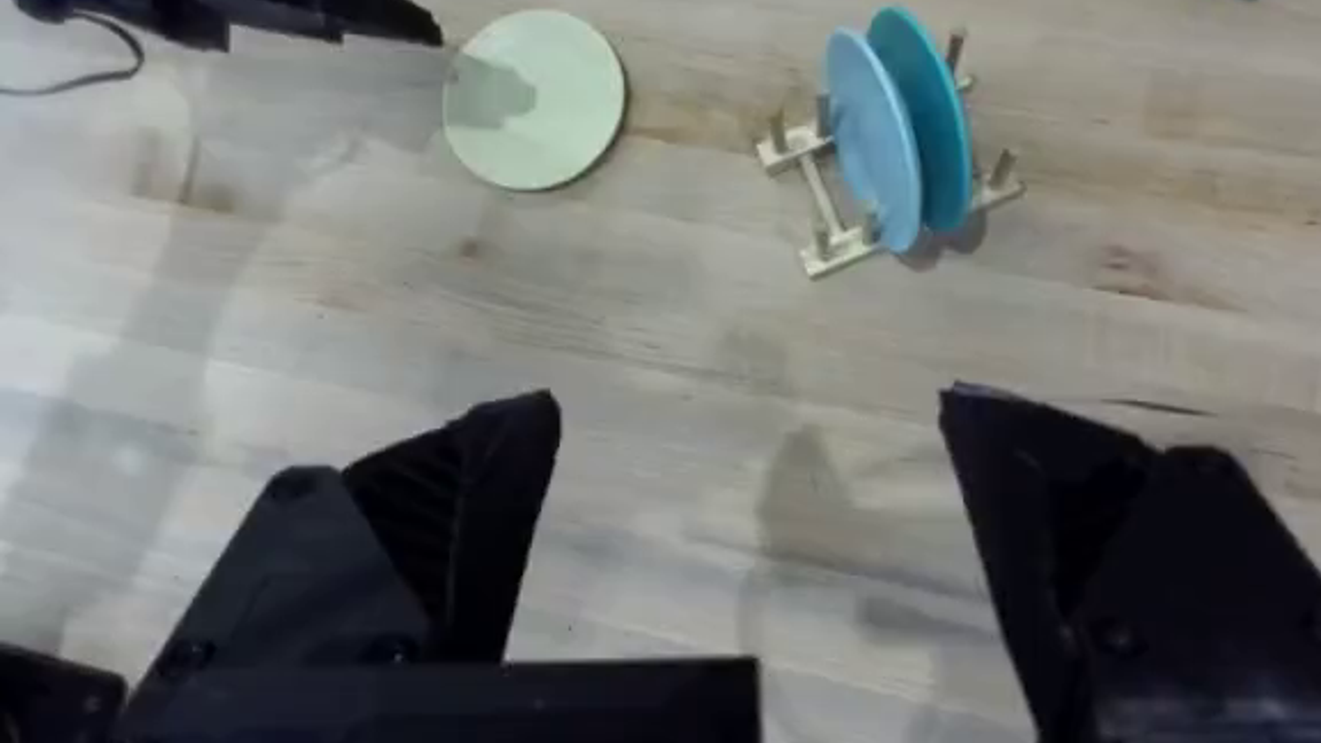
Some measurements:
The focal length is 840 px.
What's the actual width across the pale yellow plate at x=537, y=83, in millimetres? Answer in JSON.
=> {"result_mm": 116}
Which is farther away in this picture, the pale yellow plate at x=537, y=83 or the deeper teal plate at x=900, y=37? Answer in JSON.
=> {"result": "pale yellow plate"}
Range to the light blue plate at x=868, y=113, in millimetres? Answer in JSON.
=> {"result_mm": 405}
